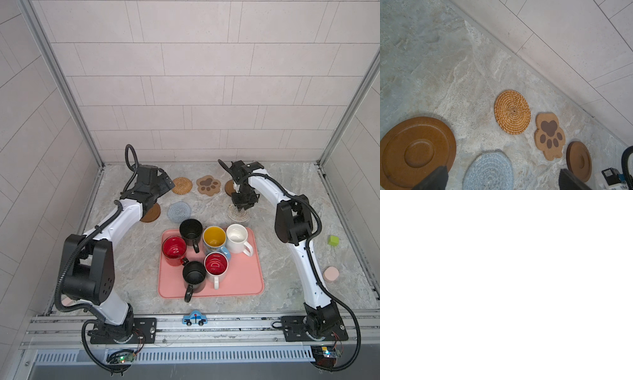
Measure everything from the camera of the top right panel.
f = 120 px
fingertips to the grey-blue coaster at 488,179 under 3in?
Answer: no
